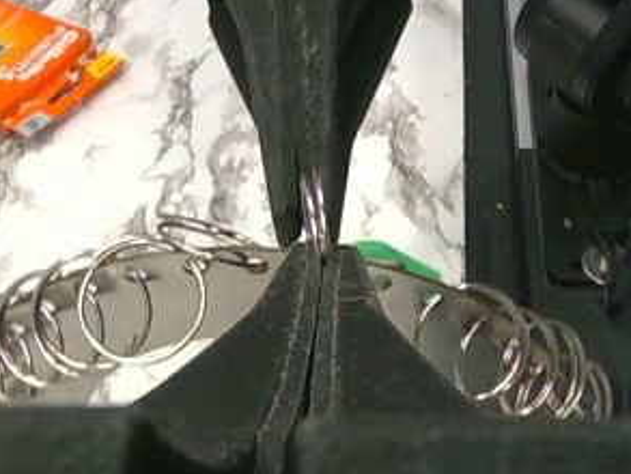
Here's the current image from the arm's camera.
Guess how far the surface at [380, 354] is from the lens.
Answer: 0.096 m.
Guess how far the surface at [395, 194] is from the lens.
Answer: 0.546 m.
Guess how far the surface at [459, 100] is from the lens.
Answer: 0.595 m.
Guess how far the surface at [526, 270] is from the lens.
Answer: 0.501 m.
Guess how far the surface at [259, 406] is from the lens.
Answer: 0.082 m.
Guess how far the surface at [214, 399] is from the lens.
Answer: 0.083 m.
